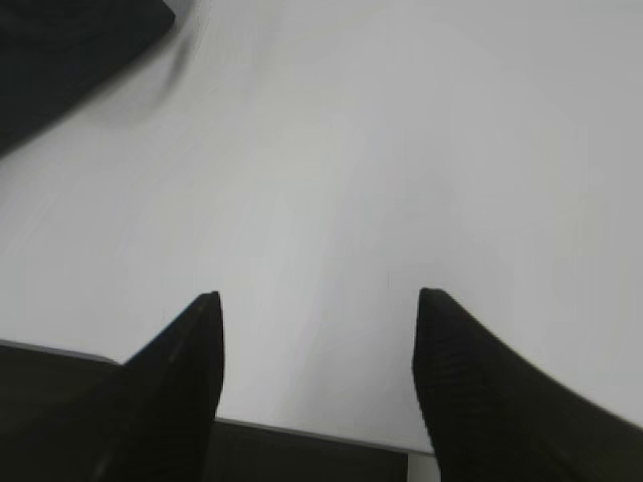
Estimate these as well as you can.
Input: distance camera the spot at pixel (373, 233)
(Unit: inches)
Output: Roughly 14.5 inches from the viewpoint.
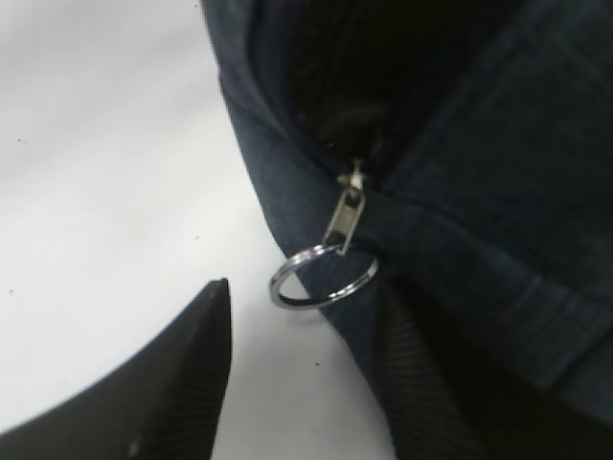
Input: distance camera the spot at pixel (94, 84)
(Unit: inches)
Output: Roughly 10.0 inches from the viewpoint.
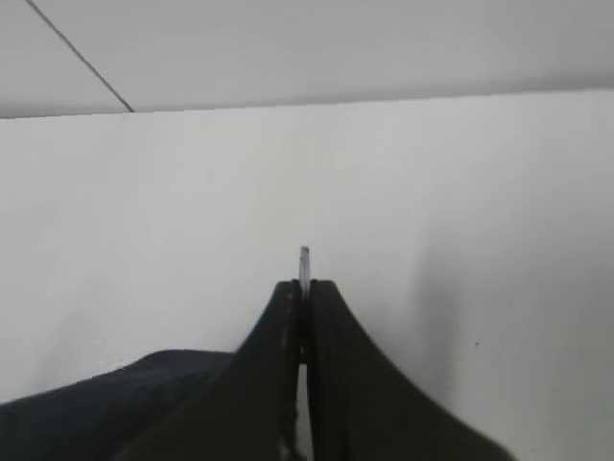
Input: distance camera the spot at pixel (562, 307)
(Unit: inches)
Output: Roughly 9.2 inches from the viewpoint.
